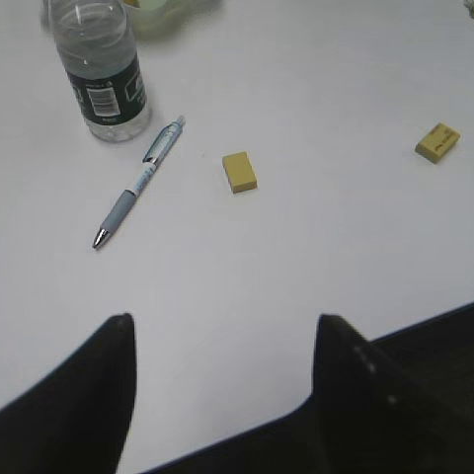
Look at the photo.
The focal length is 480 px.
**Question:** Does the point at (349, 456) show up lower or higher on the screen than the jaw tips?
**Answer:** lower

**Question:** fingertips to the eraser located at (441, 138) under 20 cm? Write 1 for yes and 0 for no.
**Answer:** 0

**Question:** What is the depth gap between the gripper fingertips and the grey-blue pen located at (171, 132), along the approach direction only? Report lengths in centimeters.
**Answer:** 33.5 cm

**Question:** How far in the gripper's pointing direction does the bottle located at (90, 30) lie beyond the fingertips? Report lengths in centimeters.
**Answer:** 27.5 cm

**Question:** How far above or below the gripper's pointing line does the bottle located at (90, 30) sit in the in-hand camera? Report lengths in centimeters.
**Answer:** 7.4 cm up

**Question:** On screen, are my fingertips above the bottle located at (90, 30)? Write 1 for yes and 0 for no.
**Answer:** 0

